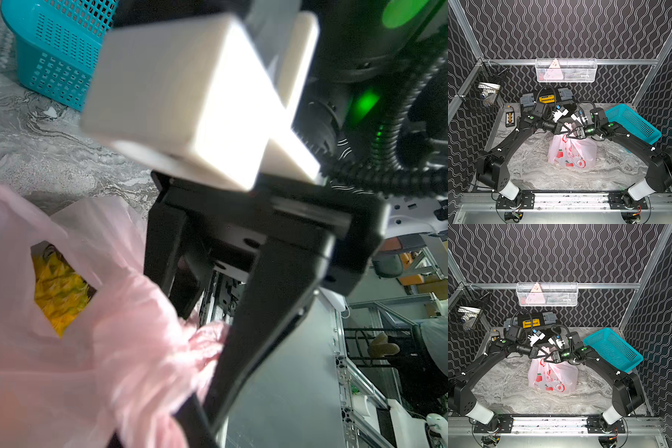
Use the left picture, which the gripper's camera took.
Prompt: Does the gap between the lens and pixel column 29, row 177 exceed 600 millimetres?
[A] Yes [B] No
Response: [B]

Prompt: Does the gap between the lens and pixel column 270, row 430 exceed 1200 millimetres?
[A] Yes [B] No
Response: [B]

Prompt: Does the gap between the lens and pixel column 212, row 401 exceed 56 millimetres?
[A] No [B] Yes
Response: [B]

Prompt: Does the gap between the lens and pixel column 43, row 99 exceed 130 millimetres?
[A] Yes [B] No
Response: [A]

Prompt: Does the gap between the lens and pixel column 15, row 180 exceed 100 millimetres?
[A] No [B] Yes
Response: [B]

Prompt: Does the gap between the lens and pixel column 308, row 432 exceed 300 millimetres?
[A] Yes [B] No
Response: [A]

